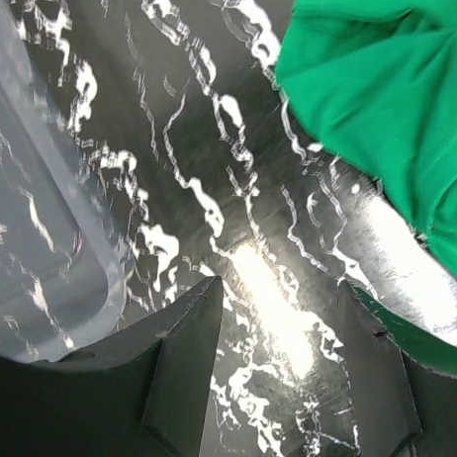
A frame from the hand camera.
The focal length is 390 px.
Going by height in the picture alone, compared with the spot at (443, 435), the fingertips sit higher.
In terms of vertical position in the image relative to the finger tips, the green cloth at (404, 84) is further up.
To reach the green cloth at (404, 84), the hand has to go right.
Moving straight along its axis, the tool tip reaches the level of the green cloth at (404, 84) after 0.168 m.
